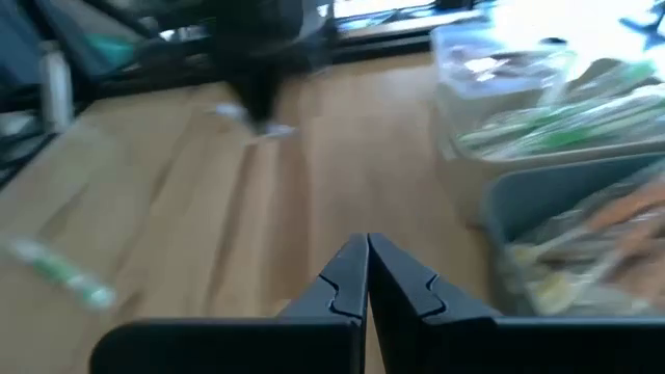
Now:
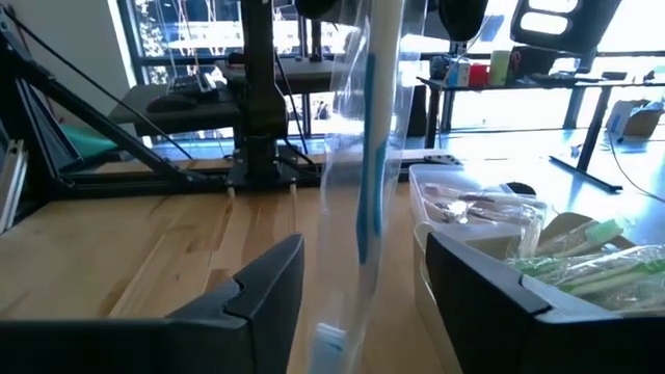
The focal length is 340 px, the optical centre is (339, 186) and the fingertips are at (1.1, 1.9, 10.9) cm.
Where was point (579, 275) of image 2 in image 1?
[596, 118]
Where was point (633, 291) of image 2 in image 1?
[649, 126]
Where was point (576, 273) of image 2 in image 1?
[593, 116]
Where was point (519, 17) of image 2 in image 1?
out of view
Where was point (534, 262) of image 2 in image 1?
[554, 110]
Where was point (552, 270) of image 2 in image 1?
[569, 115]
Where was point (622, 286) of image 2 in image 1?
[641, 122]
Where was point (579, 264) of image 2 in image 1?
[598, 107]
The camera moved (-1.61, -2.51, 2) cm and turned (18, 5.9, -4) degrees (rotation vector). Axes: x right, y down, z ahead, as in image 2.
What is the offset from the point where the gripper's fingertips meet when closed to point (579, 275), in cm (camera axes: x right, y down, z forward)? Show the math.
Match in image 1: (596, 118)
Lens distortion: small
Corrected for the turn = (596, 118) rotated by (-18, -5.9, 4) degrees = (544, 242)
Disparity in x = 544 - 579 = -35 px
Pixels from centre = 544 - 339 = 205 px
Depth = (focal length × move right - pixels from centre × move ahead) / disparity = (340 × (-1.61) - 205 × 2) / (-35) = (-547.4 - 410) / (-35) = -957.4 / (-35) = 27.4 cm
Right of the camera ≈ 19.6 cm
Down from the camera ≈ 7.3 cm
From the fingertips = (right, down, depth) - fingertips = (19.6, 7.3, 27.4) - (1.1, 1.9, 10.9) = (18.5, 5.4, 16.5) cm
Would the fingertips close on that exact spot? no
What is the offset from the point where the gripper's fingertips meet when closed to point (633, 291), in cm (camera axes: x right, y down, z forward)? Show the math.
Match in image 1: (649, 126)
Lens distortion: small
Corrected for the turn = (649, 126) rotated by (-18, -5.9, 4) degrees = (591, 253)
Disparity in x = 591 - 633 = -42 px
Pixels from centre = 591 - 339 = 252 px
Depth = (focal length × move right - pixels from centre × move ahead) / disparity = (340 × (-1.61) - 252 × 2) / (-42) = (-547.4 - 504) / (-42) = -1051.4 / (-42) = 25.0 cm
Right of the camera ≈ 21.9 cm
Down from the camera ≈ 7.8 cm
From the fingertips = (right, down, depth) - fingertips = (21.9, 7.8, 25.0) - (1.1, 1.9, 10.9) = (20.8, 5.9, 14.1) cm
Would the fingertips close on that exact spot? no
